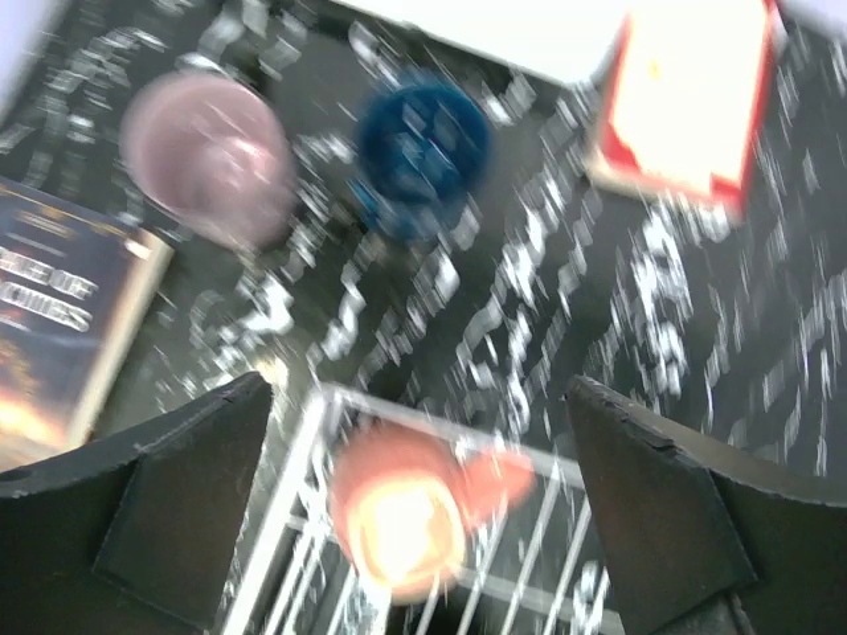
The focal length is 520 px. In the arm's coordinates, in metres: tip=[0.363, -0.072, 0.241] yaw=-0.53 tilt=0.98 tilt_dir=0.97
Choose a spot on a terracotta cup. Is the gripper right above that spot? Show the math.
Terracotta cup: pixel (406, 503)
Where the gripper would land: (388, 381)
Error right in the image ~ 0.003 m
Error up in the image ~ -0.051 m
Image right, in the arm's axes = (cos(yaw), sin(yaw)) = (cos(-0.53), sin(-0.53)) = (0.863, -0.506)
Image up, in the arm's axes = (-sin(yaw), cos(yaw)) = (0.506, 0.863)
Move = error right * image right + error up * image up = 0.003 * (0.863, -0.506) + (-0.051) * (0.506, 0.863) = (-0.023, -0.046) m
Target = tip + move = (0.363, -0.072) + (-0.023, -0.046) = (0.340, -0.118) m
Length of the move = sqrt((-0.023)**2 + (-0.046)**2) = 0.051 m
Lined up (within 0.02 m)? 0.051 >= 0.02, so no
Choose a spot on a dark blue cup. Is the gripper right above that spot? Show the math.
Dark blue cup: pixel (421, 138)
Where the gripper would land: (388, 381)
Error right in the image ~ 0.018 m
Error up in the image ~ 0.166 m
Image right, in the arm's axes = (cos(yaw), sin(yaw)) = (cos(-0.53), sin(-0.53)) = (0.863, -0.506)
Image up, in the arm's axes = (-sin(yaw), cos(yaw)) = (0.506, 0.863)
Move = error right * image right + error up * image up = 0.018 * (0.863, -0.506) + 0.166 * (0.506, 0.863) = (0.100, 0.134) m
Target = tip + move = (0.363, -0.072) + (0.100, 0.134) = (0.463, 0.062) m
Length of the move = sqrt(0.100**2 + 0.134**2) = 0.167 m
Lined up (within 0.02 m)? 0.167 >= 0.02, so no
